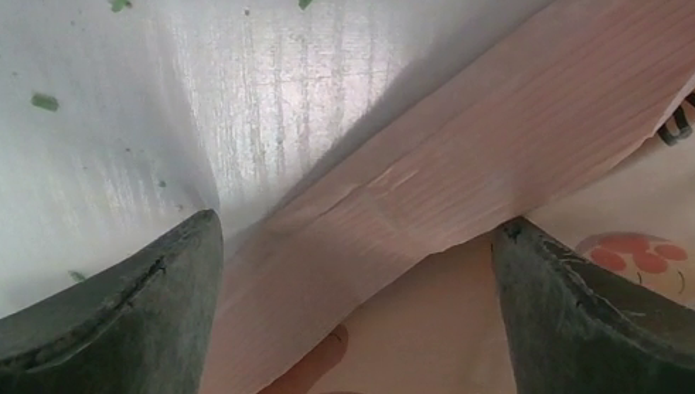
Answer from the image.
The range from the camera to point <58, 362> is 7.2 centimetres.
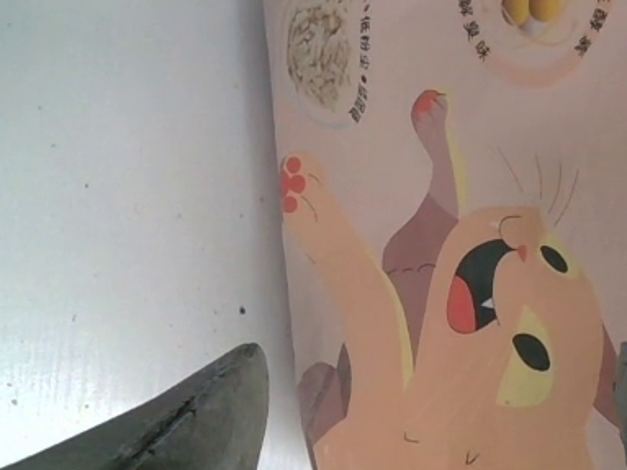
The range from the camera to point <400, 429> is 19.9 centimetres.
